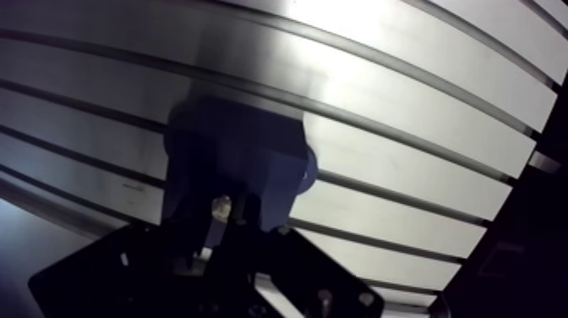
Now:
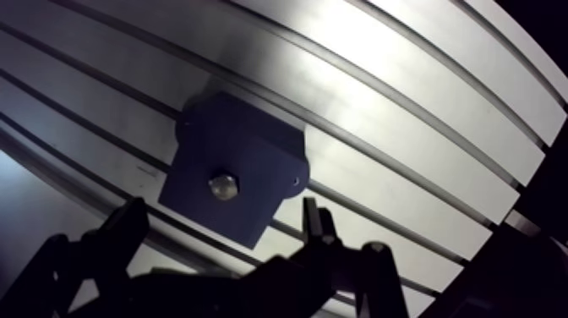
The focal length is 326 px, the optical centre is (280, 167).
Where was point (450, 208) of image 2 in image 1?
[462, 169]
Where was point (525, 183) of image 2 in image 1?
[540, 130]
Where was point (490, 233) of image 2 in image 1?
[510, 188]
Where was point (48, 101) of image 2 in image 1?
[24, 137]
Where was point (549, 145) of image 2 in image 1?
[560, 83]
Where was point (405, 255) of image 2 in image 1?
[419, 227]
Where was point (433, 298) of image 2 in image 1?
[459, 265]
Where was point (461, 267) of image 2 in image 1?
[484, 229]
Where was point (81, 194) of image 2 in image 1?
[77, 222]
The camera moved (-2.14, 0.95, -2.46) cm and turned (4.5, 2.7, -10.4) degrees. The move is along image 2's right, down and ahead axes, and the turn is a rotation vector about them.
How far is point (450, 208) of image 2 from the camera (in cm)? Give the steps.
Same point in image 1: (462, 169)
Lens distortion: too large to triangulate
Estimated depth ≈ 27.6 cm
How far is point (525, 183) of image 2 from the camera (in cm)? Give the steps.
Same point in image 1: (540, 130)
Lens distortion: too large to triangulate
Estimated depth ≈ 26.0 cm
